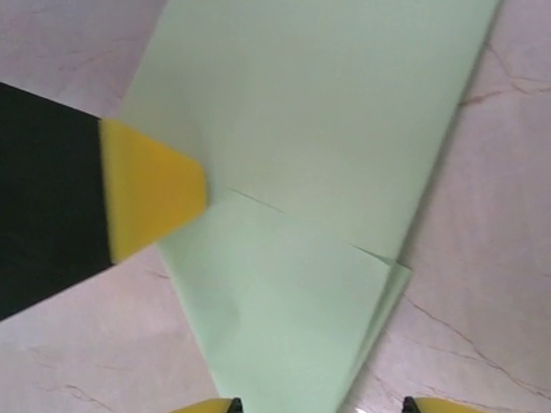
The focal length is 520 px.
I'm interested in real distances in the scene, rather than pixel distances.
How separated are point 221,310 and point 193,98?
0.08 meters

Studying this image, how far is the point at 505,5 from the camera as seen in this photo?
13.7cm

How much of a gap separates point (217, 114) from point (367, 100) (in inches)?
2.42

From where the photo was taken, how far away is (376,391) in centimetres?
15.1

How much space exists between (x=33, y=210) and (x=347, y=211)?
8.7 centimetres

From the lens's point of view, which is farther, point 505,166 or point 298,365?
point 298,365

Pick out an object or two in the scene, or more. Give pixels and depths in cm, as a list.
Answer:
- paper [320, 133]: 16.9 cm

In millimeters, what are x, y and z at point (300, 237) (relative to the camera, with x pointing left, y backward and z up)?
(-8, -171, -10)

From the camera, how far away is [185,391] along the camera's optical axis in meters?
0.20

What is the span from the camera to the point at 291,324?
17.0cm

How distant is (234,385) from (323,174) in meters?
0.08

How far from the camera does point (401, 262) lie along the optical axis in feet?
0.49

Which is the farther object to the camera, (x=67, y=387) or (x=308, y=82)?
(x=67, y=387)

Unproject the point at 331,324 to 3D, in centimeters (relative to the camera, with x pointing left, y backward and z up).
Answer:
(-1.8, -16.2, -3.7)

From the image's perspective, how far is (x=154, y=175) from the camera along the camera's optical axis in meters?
0.14

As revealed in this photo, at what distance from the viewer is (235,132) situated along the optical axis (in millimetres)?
191

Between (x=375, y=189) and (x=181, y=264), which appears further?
(x=181, y=264)

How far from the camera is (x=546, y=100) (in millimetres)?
130
